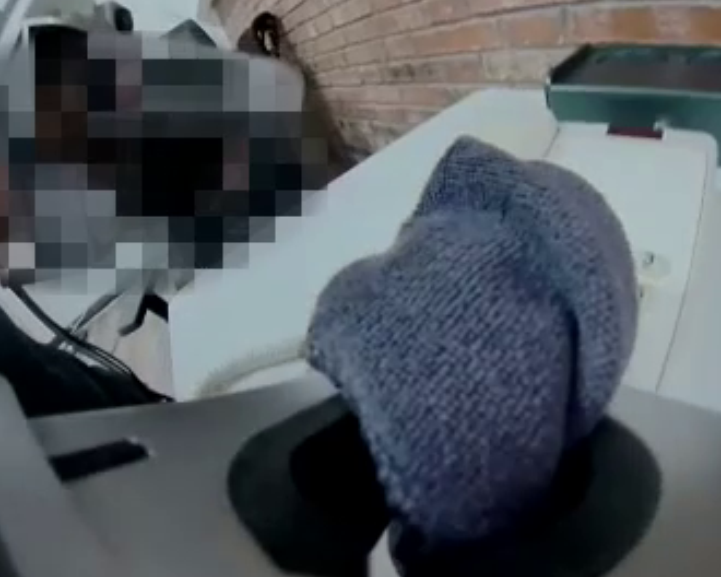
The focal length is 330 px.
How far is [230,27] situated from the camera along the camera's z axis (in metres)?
1.71

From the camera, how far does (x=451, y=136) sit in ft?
1.37

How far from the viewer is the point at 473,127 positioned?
1.353 feet

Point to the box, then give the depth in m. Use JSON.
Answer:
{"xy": [680, 99], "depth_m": 0.152}

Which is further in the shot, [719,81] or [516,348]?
[719,81]

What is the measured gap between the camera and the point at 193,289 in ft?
1.37

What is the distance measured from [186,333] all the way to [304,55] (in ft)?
3.75

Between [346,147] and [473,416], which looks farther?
[346,147]

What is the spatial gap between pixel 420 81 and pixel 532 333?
0.75 meters

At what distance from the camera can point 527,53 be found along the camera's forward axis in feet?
1.21

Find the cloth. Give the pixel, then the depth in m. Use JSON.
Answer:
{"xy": [486, 315], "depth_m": 0.062}

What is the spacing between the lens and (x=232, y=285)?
380mm

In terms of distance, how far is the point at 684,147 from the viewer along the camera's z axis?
0.12 m

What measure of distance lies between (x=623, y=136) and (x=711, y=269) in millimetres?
111

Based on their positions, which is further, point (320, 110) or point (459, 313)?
point (320, 110)

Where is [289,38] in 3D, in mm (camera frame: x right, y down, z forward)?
(-336, -941, 1079)

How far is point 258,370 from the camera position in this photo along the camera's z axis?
27.2cm

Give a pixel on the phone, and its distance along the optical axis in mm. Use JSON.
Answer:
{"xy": [660, 208], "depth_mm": 123}

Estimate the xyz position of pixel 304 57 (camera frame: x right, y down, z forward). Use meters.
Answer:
(-0.258, -0.844, 1.078)

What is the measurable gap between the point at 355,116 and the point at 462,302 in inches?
45.00
